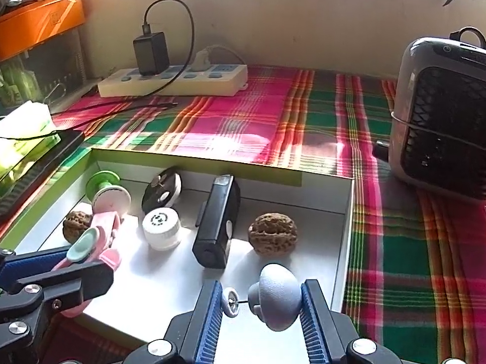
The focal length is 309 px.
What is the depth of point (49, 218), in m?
0.221
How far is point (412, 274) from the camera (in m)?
0.189
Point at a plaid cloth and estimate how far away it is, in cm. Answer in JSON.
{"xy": [461, 276], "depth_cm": 18.2}
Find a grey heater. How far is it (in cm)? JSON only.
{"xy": [461, 121], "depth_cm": 18.7}
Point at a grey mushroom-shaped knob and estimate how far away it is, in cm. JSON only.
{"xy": [278, 298], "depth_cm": 10.4}
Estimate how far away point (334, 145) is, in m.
0.298
